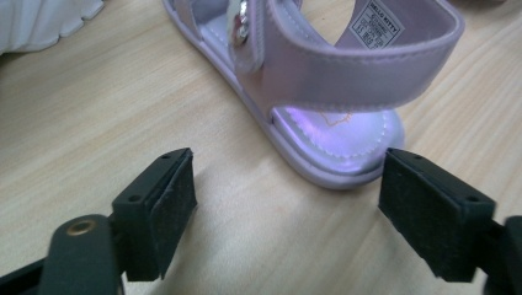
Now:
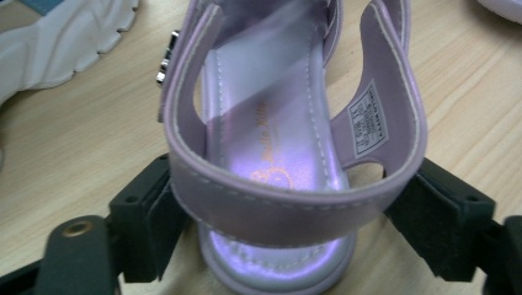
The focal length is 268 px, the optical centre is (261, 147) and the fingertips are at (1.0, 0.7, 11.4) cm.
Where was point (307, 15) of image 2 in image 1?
out of view
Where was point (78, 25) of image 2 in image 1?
out of view
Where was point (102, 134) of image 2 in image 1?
[95, 92]
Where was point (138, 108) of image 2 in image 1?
[127, 69]
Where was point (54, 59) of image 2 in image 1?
[40, 21]
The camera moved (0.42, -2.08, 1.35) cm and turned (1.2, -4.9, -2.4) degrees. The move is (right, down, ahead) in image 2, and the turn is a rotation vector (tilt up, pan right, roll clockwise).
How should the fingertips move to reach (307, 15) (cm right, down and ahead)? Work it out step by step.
In image 1: out of view, so can't triangulate
Depth ≈ 11.7 cm
Right of the camera = (x − centre x) × depth / focal length = (307 − 261) × 11.7 / 268 = 2.0 cm
Down from the camera = (y − centre y) × depth / focal length = (15 − 147) × 11.7 / 268 = -5.8 cm
From the fingertips = (right, down, depth) − fingertips = (2.0, -5.8, 11.7) − (1.0, 0.7, 11.4) = (1.0, -6.5, 0.3) cm
Between the fingers? no
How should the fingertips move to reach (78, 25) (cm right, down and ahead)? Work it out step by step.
In image 1: out of view, so can't triangulate
Depth ≈ 12.7 cm
Right of the camera ≈ -8.8 cm
Down from the camera ≈ -5.9 cm
From the fingertips = (right, down, depth) − fingertips = (-8.8, -5.9, 12.7) − (1.0, 0.7, 11.4) = (-9.8, -6.6, 1.3) cm
Between the fingers? no
